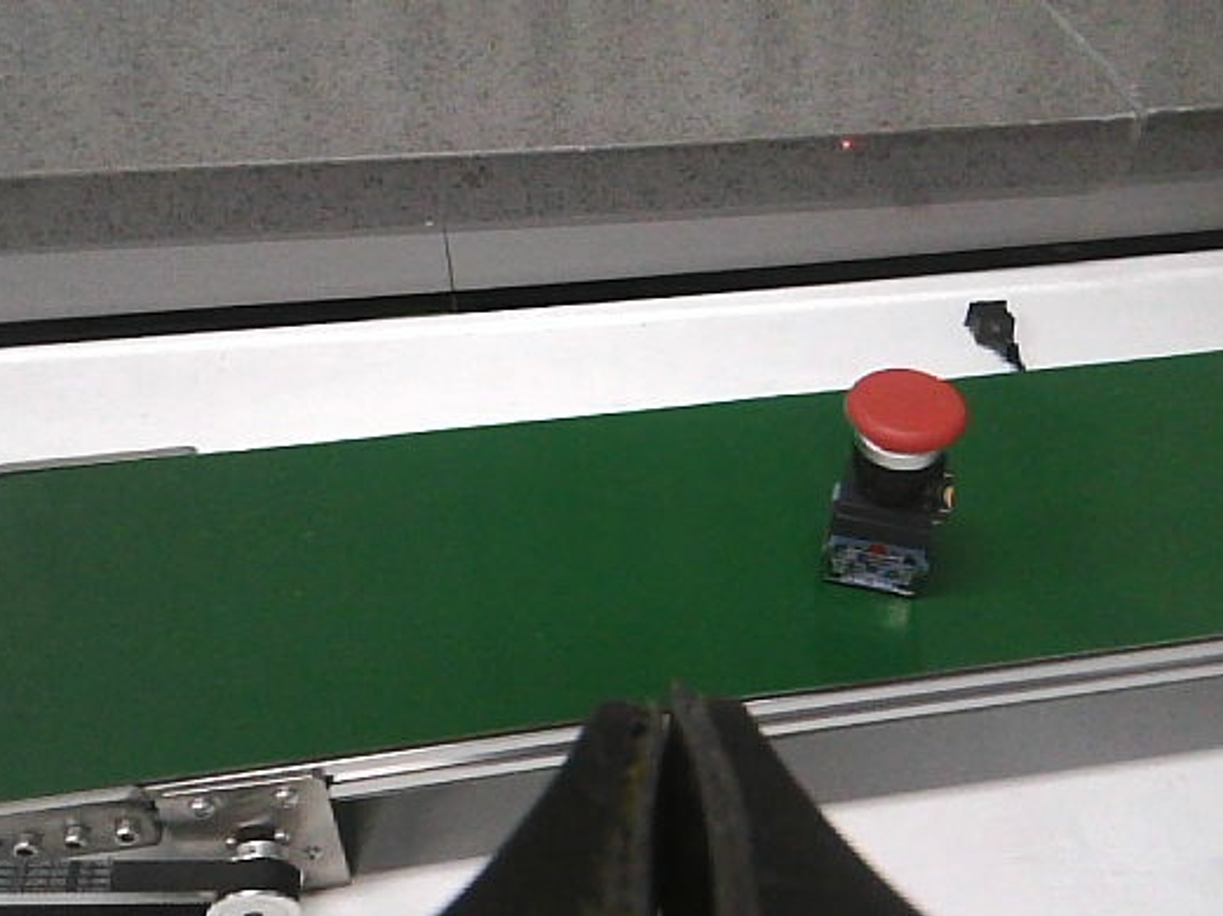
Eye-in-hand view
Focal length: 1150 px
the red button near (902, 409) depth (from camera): 356 mm.
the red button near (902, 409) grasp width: 36 mm.
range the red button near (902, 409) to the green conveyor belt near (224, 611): 236 mm.
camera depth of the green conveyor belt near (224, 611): 394 mm.
